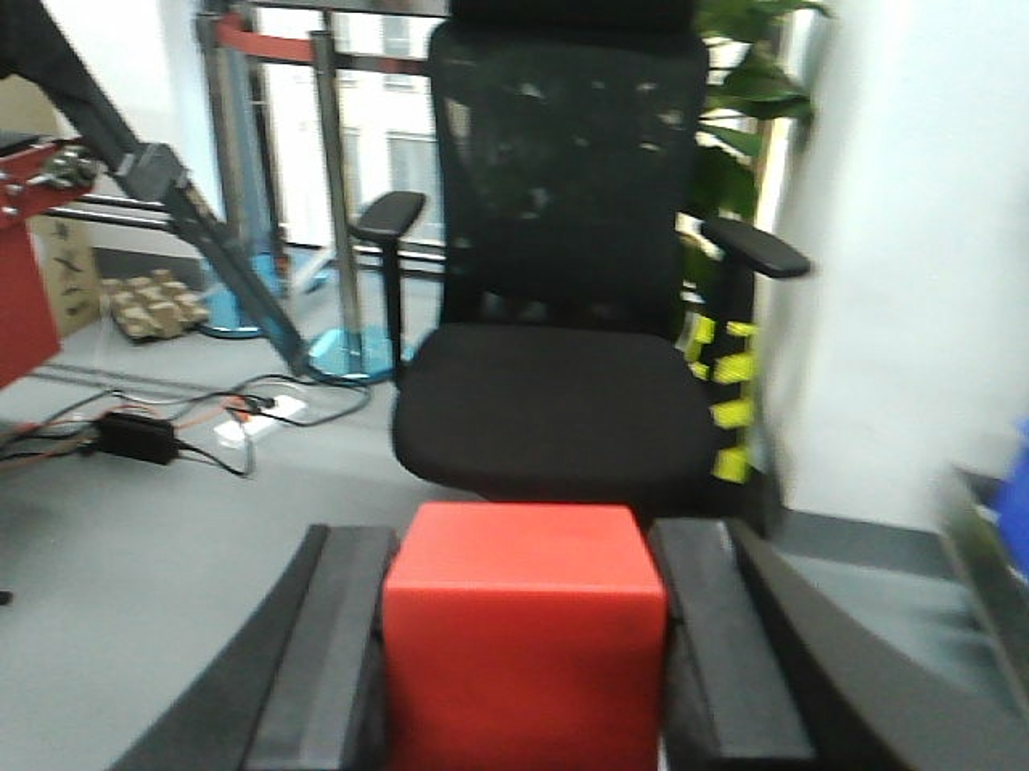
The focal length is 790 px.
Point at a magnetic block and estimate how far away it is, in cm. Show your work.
Location: (523, 635)
Edge pixels: (385, 636), (664, 636)
Span in the image = 664 − 385 = 279 px
Physical span ≈ 3.1 cm
Distance = focal length × physical span / span in the image = 790 × 3.1 / 279 = 8.8 cm
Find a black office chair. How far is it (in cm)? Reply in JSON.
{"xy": [555, 289], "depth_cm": 154.0}
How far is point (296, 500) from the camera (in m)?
1.636
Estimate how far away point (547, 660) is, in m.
0.090
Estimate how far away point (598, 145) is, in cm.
138.8
